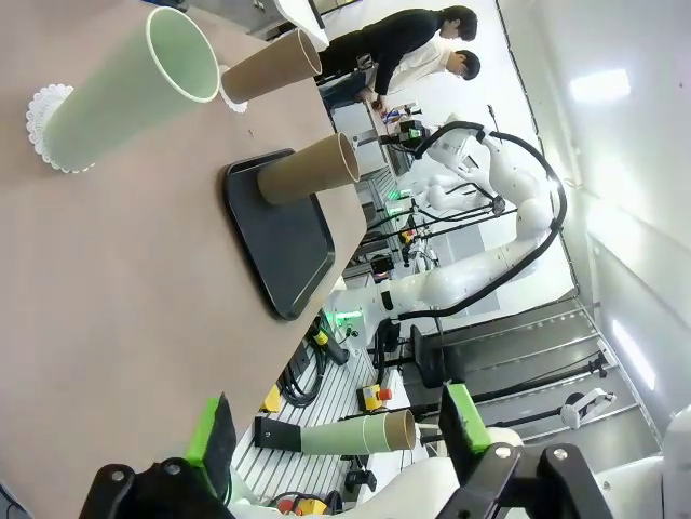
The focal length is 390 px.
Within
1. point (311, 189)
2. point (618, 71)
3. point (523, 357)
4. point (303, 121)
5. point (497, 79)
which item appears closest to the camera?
point (311, 189)

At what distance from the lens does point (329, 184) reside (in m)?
0.610

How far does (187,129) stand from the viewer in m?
0.488

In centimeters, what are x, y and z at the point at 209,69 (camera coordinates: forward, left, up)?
(28.2, 11.2, 16.1)

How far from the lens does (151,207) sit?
1.298 ft

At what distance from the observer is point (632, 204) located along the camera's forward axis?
2509mm

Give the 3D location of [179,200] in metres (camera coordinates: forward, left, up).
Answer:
(0.445, 0.202, 0.079)

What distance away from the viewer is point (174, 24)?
0.251 metres

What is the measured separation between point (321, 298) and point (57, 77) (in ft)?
1.938

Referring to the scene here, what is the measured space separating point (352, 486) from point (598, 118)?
10.482 ft

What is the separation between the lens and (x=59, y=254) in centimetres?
27.1

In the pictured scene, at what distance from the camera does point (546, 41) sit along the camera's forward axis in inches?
113.17

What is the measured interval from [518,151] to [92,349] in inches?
45.16

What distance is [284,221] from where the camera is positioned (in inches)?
27.38

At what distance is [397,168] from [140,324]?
2.078m

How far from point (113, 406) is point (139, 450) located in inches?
1.90

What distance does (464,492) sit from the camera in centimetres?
7.7

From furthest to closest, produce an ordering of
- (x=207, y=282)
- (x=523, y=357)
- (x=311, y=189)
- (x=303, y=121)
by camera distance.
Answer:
(x=523, y=357)
(x=303, y=121)
(x=311, y=189)
(x=207, y=282)

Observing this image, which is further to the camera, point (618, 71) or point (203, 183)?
point (618, 71)

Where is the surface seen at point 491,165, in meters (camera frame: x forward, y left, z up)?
(1.100, -0.438, 0.299)

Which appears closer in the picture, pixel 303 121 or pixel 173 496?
pixel 173 496

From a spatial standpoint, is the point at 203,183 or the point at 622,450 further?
the point at 622,450

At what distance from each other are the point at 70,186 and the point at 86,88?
0.100 m
